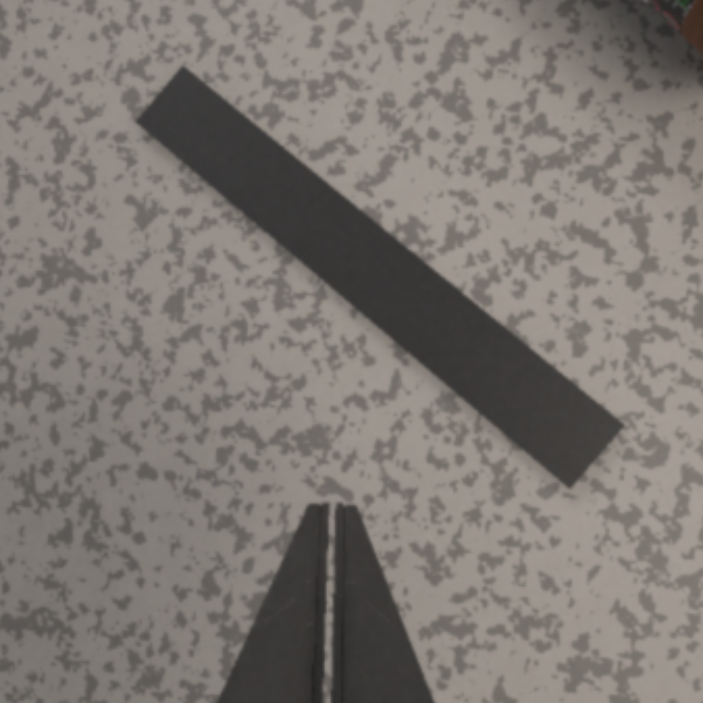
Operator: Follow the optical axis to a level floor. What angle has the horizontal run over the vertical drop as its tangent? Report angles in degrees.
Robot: 9
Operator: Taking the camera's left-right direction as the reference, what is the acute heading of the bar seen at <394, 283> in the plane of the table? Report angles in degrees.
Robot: 41
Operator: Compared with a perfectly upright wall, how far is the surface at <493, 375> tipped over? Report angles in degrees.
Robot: 90
